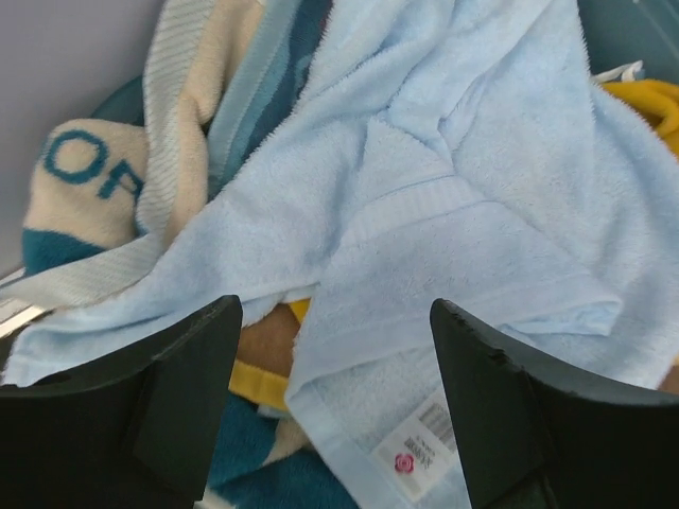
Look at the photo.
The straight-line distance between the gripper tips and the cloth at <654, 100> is 23.5cm.
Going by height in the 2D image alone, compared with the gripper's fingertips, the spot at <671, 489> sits lower.
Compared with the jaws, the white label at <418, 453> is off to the right.
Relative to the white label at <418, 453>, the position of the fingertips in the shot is higher.
